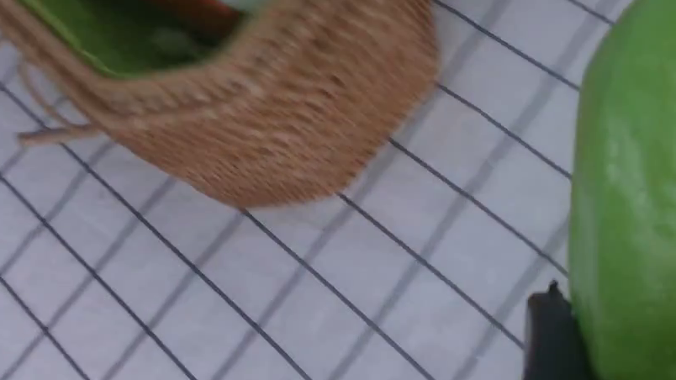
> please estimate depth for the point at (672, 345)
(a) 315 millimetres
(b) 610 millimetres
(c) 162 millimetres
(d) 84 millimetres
(d) 84 millimetres
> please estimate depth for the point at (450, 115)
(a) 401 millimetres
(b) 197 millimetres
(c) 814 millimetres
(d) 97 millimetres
(a) 401 millimetres
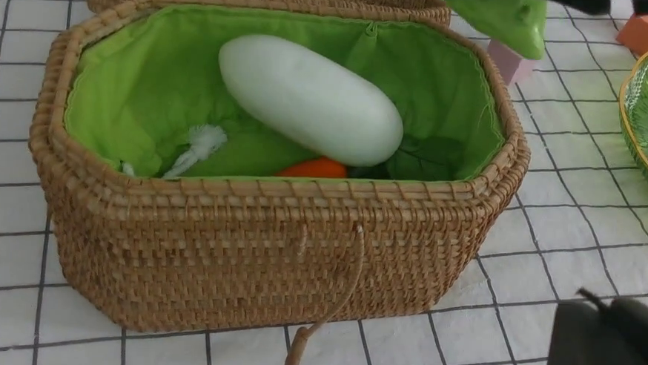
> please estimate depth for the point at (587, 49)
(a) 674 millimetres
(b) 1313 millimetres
(a) 674 millimetres
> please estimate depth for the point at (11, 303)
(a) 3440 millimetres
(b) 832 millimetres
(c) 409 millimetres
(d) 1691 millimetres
(c) 409 millimetres
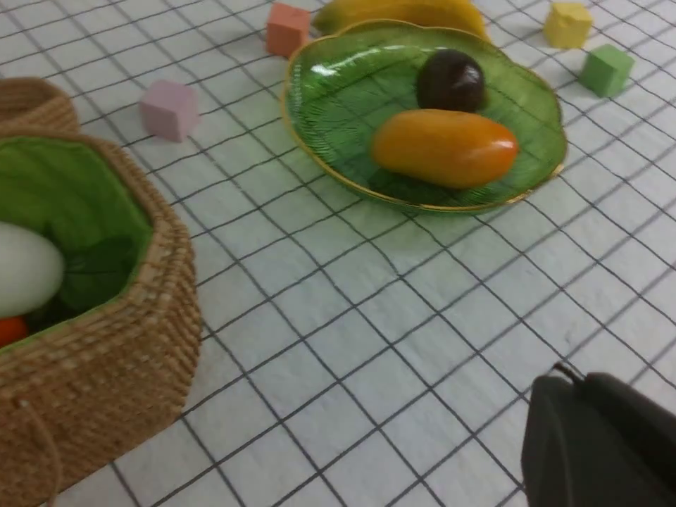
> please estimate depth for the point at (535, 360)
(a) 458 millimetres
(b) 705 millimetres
(a) 458 millimetres
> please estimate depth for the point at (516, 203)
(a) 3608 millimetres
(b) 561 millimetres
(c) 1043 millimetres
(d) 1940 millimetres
(b) 561 millimetres
